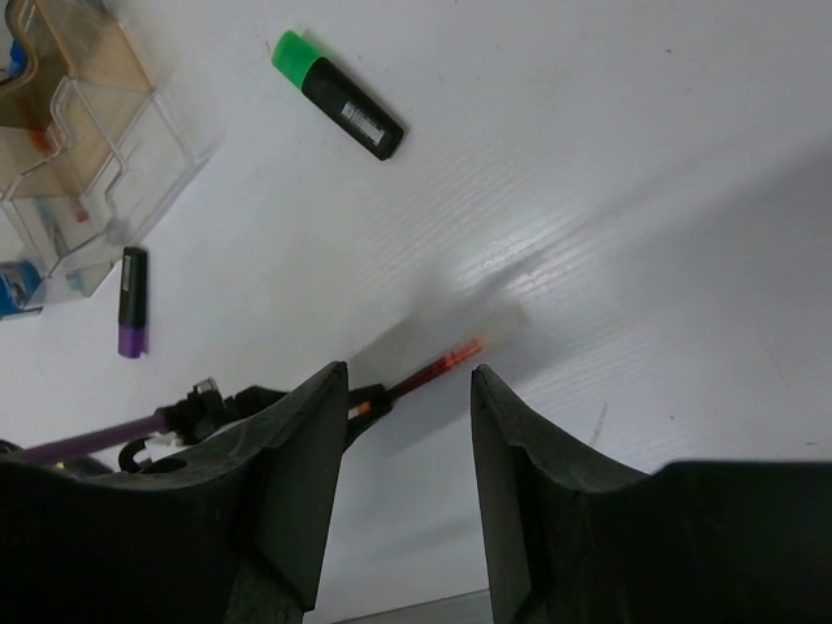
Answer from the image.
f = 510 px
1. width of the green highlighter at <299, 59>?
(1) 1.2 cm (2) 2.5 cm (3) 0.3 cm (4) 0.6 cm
(2)
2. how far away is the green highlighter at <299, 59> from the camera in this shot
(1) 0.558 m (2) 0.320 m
(2)
